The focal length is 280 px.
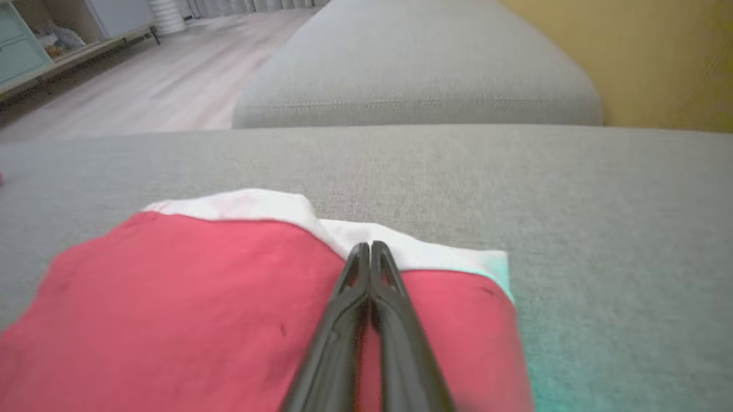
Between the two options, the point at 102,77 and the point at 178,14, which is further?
the point at 178,14

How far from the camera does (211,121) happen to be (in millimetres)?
1168

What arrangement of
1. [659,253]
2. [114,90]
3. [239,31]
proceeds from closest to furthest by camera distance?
[659,253] → [114,90] → [239,31]

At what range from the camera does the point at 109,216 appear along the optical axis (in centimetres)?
17.5

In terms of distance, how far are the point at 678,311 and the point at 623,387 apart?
0.047 m

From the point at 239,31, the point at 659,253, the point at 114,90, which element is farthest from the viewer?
the point at 239,31

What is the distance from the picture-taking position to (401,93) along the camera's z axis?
38.2 centimetres

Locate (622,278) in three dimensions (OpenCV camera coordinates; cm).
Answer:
(11.1, 2.1, 12.0)

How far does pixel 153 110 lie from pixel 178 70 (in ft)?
1.985

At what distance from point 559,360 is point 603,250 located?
65mm

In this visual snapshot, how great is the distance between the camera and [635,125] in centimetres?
36.4

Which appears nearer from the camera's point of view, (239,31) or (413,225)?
(413,225)

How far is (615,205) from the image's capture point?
154 millimetres

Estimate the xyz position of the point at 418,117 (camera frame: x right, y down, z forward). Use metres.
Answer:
(0.070, -0.153, 0.383)

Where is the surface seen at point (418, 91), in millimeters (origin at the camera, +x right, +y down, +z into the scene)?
(69, -187, 380)

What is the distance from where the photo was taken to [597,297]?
0.376 feet

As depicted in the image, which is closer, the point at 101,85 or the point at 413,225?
the point at 413,225

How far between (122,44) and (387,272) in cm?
340.7

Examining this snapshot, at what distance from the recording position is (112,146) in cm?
26.2

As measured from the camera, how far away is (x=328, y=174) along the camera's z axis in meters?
0.192

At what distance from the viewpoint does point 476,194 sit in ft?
0.543

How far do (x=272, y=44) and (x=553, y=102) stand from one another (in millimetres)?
2121
